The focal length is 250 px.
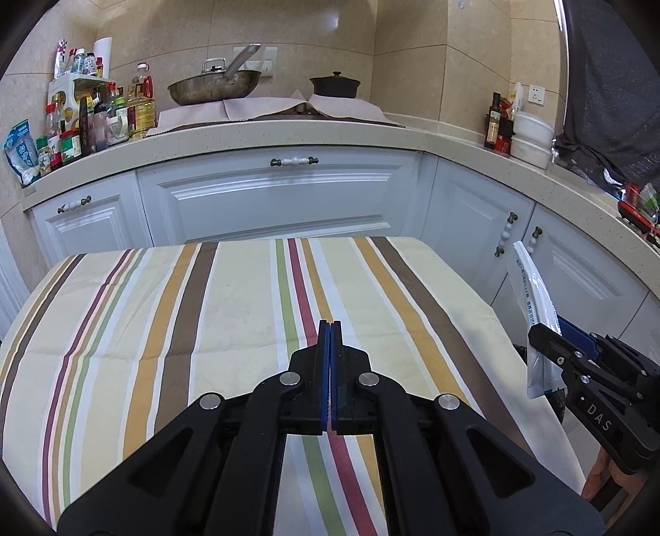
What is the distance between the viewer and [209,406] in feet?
0.206

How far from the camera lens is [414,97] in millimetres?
799

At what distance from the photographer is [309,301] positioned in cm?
29.4

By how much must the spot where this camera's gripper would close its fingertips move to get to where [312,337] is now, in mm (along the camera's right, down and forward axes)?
(-18, 36, 120)

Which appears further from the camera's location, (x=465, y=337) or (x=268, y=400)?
(x=465, y=337)

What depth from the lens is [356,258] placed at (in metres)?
0.377

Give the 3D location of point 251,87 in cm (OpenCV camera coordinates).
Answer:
(-25.2, -56.4, 63.0)

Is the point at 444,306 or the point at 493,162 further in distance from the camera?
the point at 493,162

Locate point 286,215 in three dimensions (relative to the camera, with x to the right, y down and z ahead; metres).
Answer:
(-0.119, -0.134, 0.655)

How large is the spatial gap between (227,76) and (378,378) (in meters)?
0.758

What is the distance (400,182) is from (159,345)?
0.745m

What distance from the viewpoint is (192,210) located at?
54.5cm

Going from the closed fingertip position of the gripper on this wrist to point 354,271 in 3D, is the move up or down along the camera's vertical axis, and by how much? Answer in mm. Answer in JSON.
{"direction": "up", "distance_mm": 28}

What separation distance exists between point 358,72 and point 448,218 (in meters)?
0.868

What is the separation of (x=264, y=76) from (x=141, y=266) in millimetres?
959

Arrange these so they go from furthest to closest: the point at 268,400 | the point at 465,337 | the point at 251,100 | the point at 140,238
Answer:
1. the point at 251,100
2. the point at 140,238
3. the point at 465,337
4. the point at 268,400

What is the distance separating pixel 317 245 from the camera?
401 mm

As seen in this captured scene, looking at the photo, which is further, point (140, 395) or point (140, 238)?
point (140, 238)

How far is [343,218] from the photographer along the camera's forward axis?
734 mm

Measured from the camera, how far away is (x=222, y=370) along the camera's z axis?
8.10 inches

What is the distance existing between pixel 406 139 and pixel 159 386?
2.493 feet

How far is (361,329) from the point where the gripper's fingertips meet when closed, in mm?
139

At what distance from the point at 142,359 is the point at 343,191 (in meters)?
0.618

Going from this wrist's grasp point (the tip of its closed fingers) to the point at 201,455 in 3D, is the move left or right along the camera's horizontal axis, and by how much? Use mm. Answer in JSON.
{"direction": "left", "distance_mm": 32}

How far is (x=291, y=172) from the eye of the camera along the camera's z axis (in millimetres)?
600

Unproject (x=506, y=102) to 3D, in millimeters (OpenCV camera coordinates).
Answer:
(675, -634, 650)

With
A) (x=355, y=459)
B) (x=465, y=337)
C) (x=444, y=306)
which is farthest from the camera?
(x=444, y=306)
